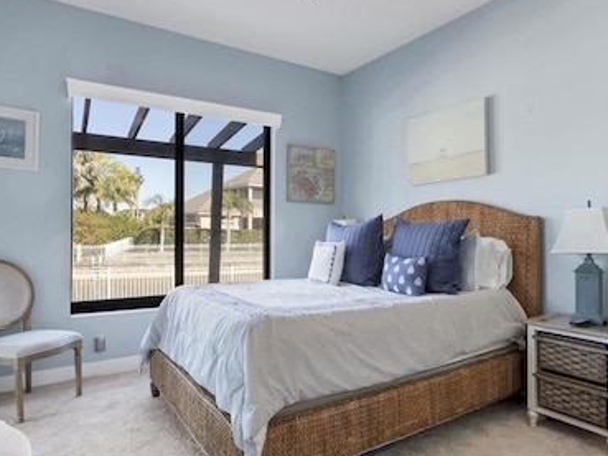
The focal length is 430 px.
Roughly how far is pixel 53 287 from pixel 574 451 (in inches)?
137

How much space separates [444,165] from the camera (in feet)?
11.4

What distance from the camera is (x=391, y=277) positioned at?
282cm

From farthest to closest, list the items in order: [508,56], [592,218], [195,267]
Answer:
[195,267], [508,56], [592,218]

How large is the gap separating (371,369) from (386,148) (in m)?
2.57

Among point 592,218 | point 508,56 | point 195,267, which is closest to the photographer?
point 592,218

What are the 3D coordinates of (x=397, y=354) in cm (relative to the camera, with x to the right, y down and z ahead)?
(47, 63, 212)

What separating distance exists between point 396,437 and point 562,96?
231 cm

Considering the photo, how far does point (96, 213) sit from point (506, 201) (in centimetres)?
316

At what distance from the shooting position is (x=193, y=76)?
149 inches

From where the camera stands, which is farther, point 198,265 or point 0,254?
point 198,265

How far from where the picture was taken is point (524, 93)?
2951mm

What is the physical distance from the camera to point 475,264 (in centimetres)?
286

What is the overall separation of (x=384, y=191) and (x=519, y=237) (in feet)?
4.70

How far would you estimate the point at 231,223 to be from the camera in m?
4.17

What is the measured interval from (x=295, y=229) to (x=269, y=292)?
173 cm

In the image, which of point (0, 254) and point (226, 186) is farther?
point (226, 186)

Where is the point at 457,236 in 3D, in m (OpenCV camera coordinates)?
(1.01, 0.06, 2.83)

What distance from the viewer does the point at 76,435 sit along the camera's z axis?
7.73ft

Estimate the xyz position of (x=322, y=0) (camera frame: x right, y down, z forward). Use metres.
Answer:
(0.13, -1.65, 3.18)

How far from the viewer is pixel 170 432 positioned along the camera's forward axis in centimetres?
239

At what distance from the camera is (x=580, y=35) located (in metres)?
2.67

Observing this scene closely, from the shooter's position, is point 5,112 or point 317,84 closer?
point 5,112
